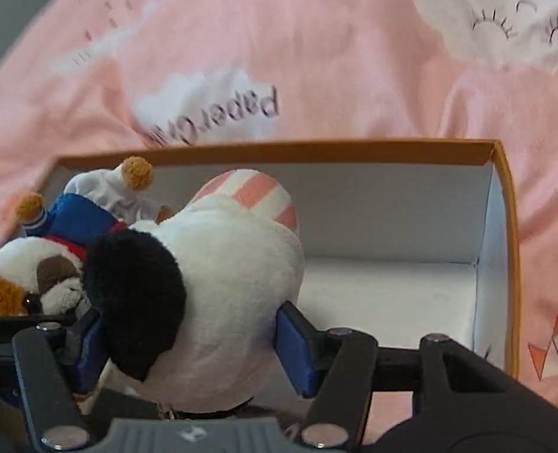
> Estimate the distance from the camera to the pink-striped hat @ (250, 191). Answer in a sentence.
The picture puts the pink-striped hat @ (250, 191) at a depth of 160 millimetres.
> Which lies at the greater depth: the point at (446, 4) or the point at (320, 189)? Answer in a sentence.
Of the point at (446, 4) and the point at (320, 189), the one sitting further away is the point at (446, 4).
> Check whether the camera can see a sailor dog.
yes
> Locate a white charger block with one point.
I don't see any white charger block in this image.
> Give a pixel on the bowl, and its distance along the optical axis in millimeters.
I don't see the bowl anywhere in the frame.
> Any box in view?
yes
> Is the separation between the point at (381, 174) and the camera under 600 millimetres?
yes
